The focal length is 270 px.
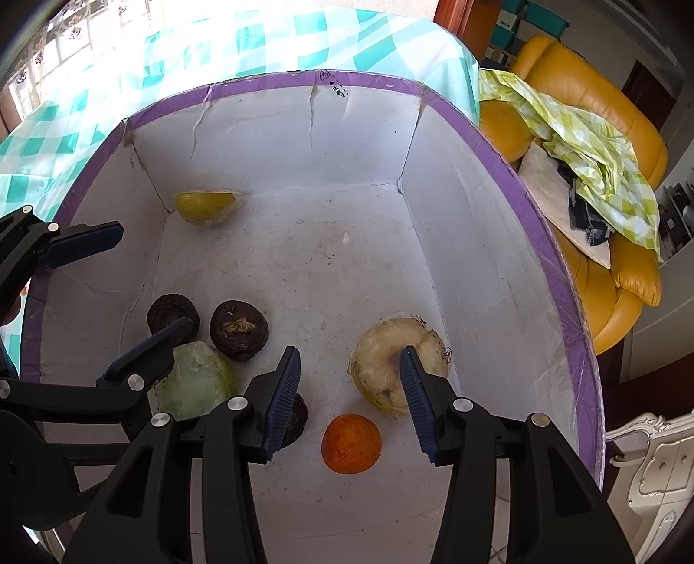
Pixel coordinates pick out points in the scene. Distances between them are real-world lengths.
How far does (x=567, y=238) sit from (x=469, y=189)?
722mm

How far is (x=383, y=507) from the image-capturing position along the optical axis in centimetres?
13.7

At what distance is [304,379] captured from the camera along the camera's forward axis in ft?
0.567

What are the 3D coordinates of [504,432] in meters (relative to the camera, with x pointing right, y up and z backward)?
(0.048, -0.045, -0.064)

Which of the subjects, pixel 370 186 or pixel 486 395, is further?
pixel 370 186

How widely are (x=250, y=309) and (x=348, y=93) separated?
179 millimetres

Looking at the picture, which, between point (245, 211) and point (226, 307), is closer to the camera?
point (226, 307)

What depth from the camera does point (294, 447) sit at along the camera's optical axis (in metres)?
0.151

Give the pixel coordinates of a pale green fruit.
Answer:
(195, 382)

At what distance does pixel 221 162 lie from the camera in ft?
0.648

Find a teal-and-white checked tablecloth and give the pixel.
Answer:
[217, 43]

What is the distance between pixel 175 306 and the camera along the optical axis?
160mm

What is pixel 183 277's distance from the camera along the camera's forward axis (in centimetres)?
19.3

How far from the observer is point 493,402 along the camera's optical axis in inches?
5.53

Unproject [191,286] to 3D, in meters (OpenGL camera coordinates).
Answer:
(-0.129, 0.002, -0.191)

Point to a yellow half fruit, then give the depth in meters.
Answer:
(208,208), 0.185 meters

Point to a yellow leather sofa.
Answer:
(585, 100)

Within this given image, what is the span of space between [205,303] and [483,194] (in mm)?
211

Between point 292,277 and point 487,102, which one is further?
point 487,102

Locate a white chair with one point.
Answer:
[650, 460]

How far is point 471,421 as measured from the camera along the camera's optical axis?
2.57 inches

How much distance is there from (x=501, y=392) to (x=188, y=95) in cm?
29.6

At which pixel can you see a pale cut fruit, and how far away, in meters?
[381, 347], 0.155 meters
